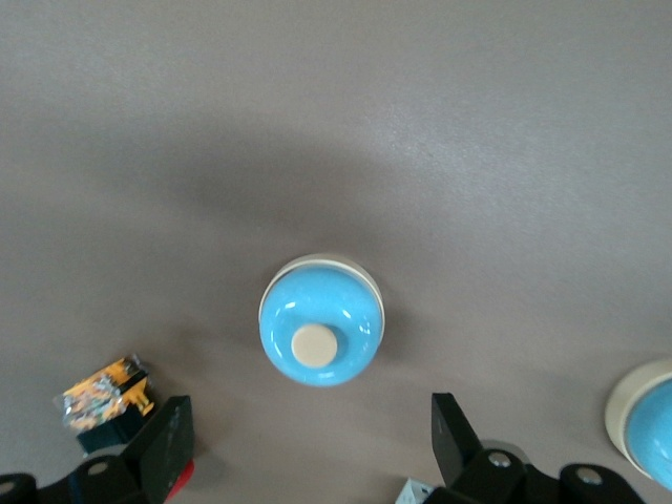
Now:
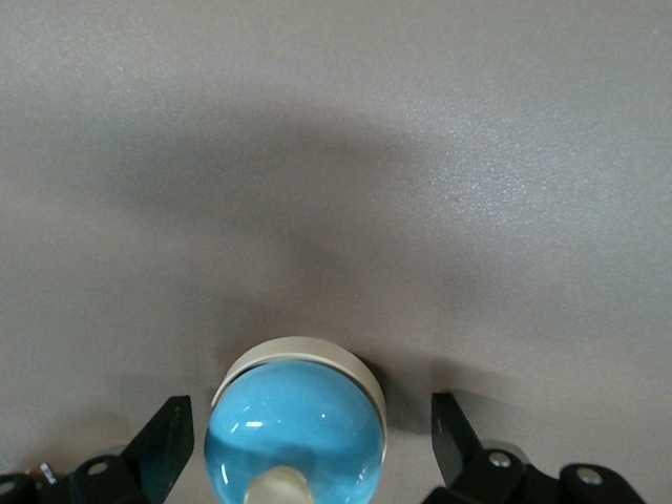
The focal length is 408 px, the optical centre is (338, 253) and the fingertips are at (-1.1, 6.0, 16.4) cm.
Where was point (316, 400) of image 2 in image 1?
[337, 288]
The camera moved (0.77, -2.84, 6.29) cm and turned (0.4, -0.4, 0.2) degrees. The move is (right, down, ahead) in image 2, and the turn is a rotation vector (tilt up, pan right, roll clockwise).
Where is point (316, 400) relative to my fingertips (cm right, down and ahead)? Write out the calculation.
In image 1: (337, 288)
Lens distortion: small
With the camera's turn undone = (337, 288) rotated by (-0.4, 0.4, -0.2) degrees = (340, 291)
Shift in y = 291 - 400 = -109 px
Pixels from centre = 291 - 253 = 38 px
Depth = (focal length * move down - pixels from centre * move ahead) / shift = (408 * (-2.84) - 38 * 6.29) / (-109) = (-1158.72 - 239.02) / (-109) = -1397.74 / (-109) = 12.8 cm
Right of the camera = (x - centre x) * depth / focal length = (316 - 338) * 12.8 / 408 = -0.7 cm
Down from the camera = (y - centre y) * depth / focal length = (400 - 253) * 12.8 / 408 = 4.6 cm
From the fingertips = (right, down, depth) - fingertips = (-0.7, 4.6, 12.8) - (-1.1, 6.0, 16.4) = (0.4, -1.4, -3.6) cm
Between the fingers? maybe
